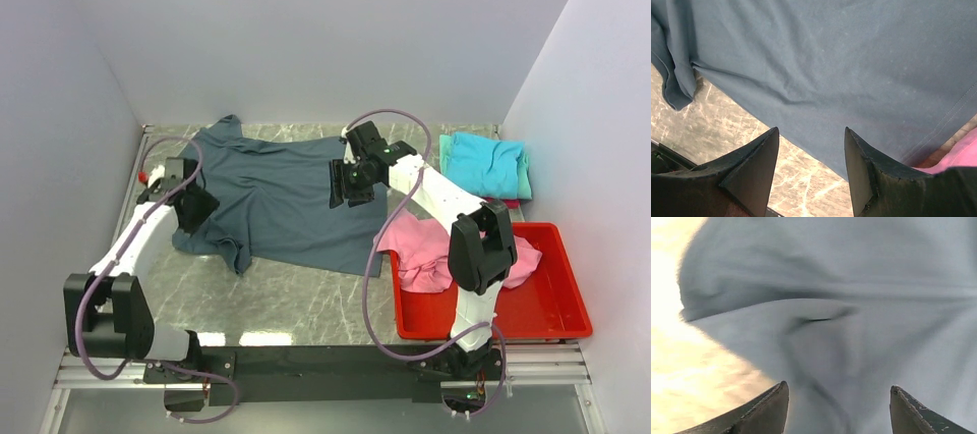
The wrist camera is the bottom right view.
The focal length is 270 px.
- Does the ray from the fingers go within 1in of the slate blue-grey t-shirt @ 905,295?
[A] No
[B] Yes
- A
- How far must you still advance to be level with the slate blue-grey t-shirt @ 905,295?
[A] 3in
[B] 5in
[C] 9in
- B
